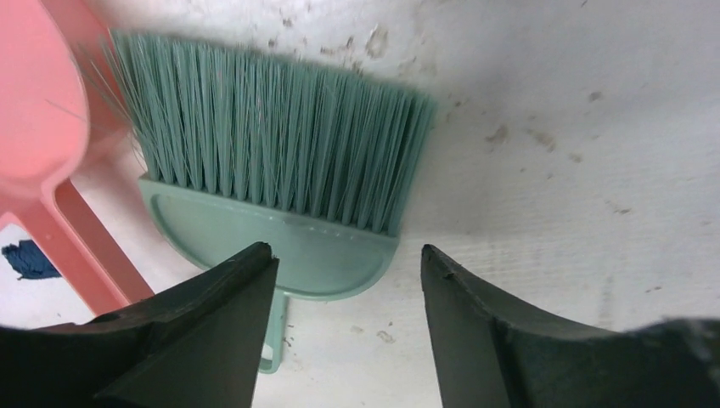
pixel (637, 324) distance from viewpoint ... 17.1 centimetres
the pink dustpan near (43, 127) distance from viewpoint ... 17.0 centimetres
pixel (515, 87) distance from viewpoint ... 12.6 centimetres
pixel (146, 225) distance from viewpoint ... 19.4 centimetres
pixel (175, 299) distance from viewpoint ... 8.6 centimetres
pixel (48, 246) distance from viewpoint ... 15.7 centimetres
